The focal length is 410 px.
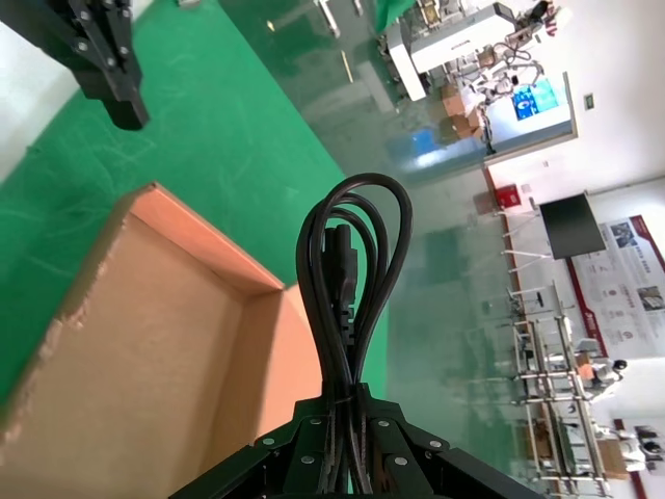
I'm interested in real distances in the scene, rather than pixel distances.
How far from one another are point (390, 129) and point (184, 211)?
3621 millimetres

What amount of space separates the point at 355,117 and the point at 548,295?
407.8cm

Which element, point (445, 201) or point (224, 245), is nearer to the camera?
point (224, 245)

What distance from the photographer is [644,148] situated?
18.270 feet

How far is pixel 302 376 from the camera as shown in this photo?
475mm

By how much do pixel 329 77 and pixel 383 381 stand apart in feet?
8.58

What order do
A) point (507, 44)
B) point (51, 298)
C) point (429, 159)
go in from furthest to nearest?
1. point (507, 44)
2. point (429, 159)
3. point (51, 298)

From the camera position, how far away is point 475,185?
6.03m

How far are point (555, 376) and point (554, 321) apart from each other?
82.2 centimetres

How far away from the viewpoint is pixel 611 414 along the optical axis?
4.43 m

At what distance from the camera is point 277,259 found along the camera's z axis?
529 mm

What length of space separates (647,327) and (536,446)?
1.97m

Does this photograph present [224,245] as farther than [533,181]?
No

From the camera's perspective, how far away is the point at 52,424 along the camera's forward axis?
27.1 cm

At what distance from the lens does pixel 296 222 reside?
23.09 inches

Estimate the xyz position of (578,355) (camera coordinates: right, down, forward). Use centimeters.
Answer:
(290.6, 123.6, 481.1)

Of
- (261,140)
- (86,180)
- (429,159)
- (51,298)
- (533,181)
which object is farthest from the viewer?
(533,181)

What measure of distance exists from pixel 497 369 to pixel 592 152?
355.1 centimetres

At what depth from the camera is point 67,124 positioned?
0.33m

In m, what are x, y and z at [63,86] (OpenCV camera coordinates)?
(-0.231, -0.140, 0.343)

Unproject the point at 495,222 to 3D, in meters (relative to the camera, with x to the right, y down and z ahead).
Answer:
(2.580, -0.457, 6.530)

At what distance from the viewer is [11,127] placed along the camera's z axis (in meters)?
0.30

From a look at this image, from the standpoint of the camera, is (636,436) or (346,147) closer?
(346,147)
